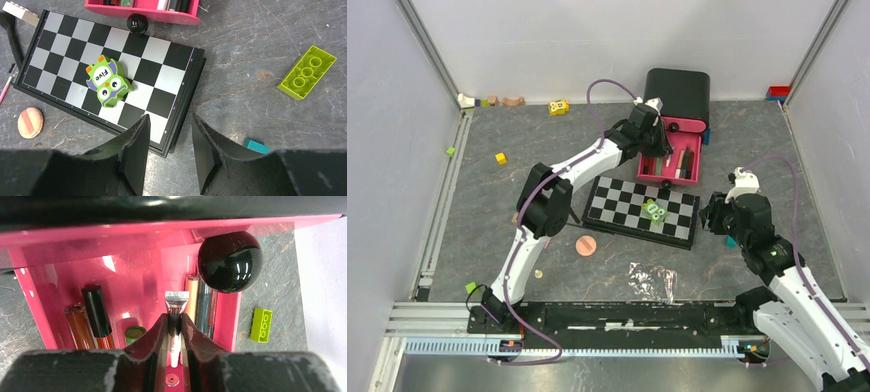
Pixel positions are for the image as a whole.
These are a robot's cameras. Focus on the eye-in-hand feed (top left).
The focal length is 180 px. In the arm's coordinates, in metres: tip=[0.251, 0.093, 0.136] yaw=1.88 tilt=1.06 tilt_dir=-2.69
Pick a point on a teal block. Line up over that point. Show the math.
Teal block: at (256, 146)
Where the gripper would land: (192, 121)
Gap right in the image ≈ 0.084 m
Gap up in the image ≈ -0.032 m
Image right, in the arm's axes = (cos(yaw), sin(yaw)) = (cos(1.88), sin(1.88)) = (-0.304, 0.953)
Image up, in the arm's axes = (-sin(yaw), cos(yaw)) = (-0.953, -0.304)
Move = gap right * image right + gap up * image up = 0.084 * (-0.304, 0.953) + (-0.032) * (-0.953, -0.304) = (0.005, 0.090) m
Goal = tip + move = (0.251, 0.093) + (0.005, 0.090) = (0.256, 0.183) m
Length of the move = sqrt(0.005^2 + 0.090^2) = 0.090 m
Lined up before the move (within 0.02 m)? 0.090 >= 0.02, so no
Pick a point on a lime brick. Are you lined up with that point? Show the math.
Lime brick: at (306, 72)
Where the gripper would land: (192, 121)
Gap right in the image ≈ 0.152 m
Gap up in the image ≈ 0.062 m
Image right, in the arm's axes = (cos(yaw), sin(yaw)) = (cos(1.88), sin(1.88)) = (-0.304, 0.953)
Image up, in the arm's axes = (-sin(yaw), cos(yaw)) = (-0.953, -0.304)
Move = gap right * image right + gap up * image up = 0.152 * (-0.304, 0.953) + 0.062 * (-0.953, -0.304) = (-0.105, 0.126) m
Goal = tip + move = (0.251, 0.093) + (-0.105, 0.126) = (0.146, 0.219) m
Length of the move = sqrt((-0.105)^2 + 0.126^2) = 0.164 m
Lined up (within 0.02 m)? 0.164 >= 0.02, so no
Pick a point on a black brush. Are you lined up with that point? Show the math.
Black brush: at (12, 41)
Where the gripper would land: (192, 121)
Gap right in the image ≈ -0.385 m
Gap up in the image ≈ 0.175 m
Image right, in the arm's axes = (cos(yaw), sin(yaw)) = (cos(1.88), sin(1.88)) = (-0.304, 0.953)
Image up, in the arm's axes = (-sin(yaw), cos(yaw)) = (-0.953, -0.304)
Move = gap right * image right + gap up * image up = -0.385 * (-0.304, 0.953) + 0.175 * (-0.953, -0.304) = (-0.050, -0.420) m
Goal = tip + move = (0.251, 0.093) + (-0.050, -0.420) = (0.201, -0.327) m
Length of the move = sqrt((-0.050)^2 + (-0.420)^2) = 0.423 m
Lined up (within 0.02 m)? 0.423 >= 0.02, so no
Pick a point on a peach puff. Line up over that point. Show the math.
Peach puff: at (30, 122)
Where the gripper would land: (192, 121)
Gap right in the image ≈ -0.314 m
Gap up in the image ≈ 0.000 m
Image right, in the arm's axes = (cos(yaw), sin(yaw)) = (cos(1.88), sin(1.88)) = (-0.304, 0.953)
Image up, in the arm's axes = (-sin(yaw), cos(yaw)) = (-0.953, -0.304)
Move = gap right * image right + gap up * image up = -0.314 * (-0.304, 0.953) + 0.000 * (-0.953, -0.304) = (0.095, -0.299) m
Goal = tip + move = (0.251, 0.093) + (0.095, -0.299) = (0.346, -0.206) m
Length of the move = sqrt(0.095^2 + (-0.299)^2) = 0.314 m
Lined up before the move (within 0.02 m)? 0.314 >= 0.02, so no
